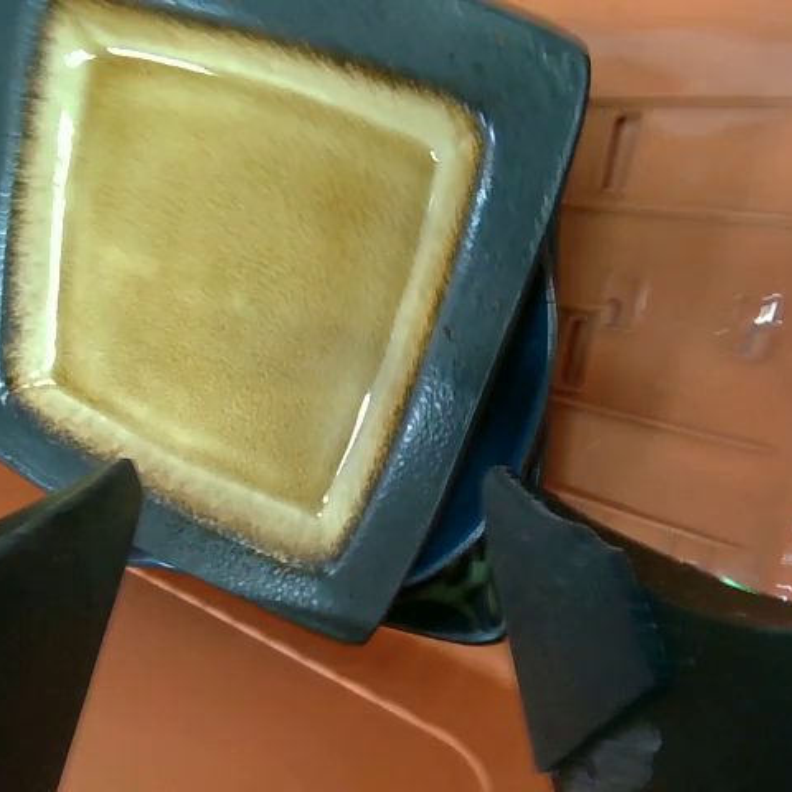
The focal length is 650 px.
gripper axis vs the blue plate at 530,388: inside 0.024 metres? Write 1 for yes and 0 for no.
Answer: 0
How far do I shift left or right to line up with the dark square gold-centred plate at 241,315 in m? Reply in plain English.
Answer: Roughly 0.026 metres to the left for the dark square gold-centred plate at 241,315.
How far forward along the gripper's pointing direction does the blue plate at 530,388 sit relative to the gripper's fingertips in m? Reply in plain English.
Answer: Around 0.036 metres forward.
